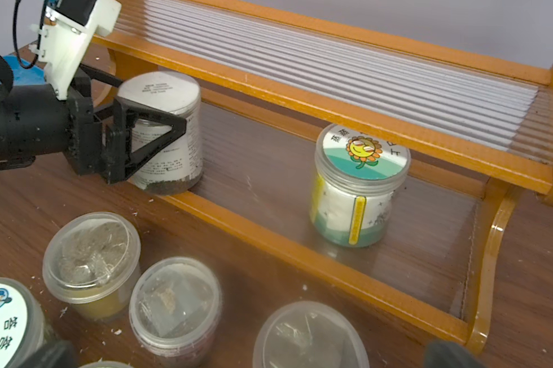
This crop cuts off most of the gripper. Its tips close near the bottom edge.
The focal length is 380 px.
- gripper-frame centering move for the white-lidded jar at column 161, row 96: 76mm to the left, 44mm down
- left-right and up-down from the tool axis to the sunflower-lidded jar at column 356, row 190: 107mm to the right, 91mm down
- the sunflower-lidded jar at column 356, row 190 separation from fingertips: 262mm
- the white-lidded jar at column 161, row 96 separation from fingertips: 330mm
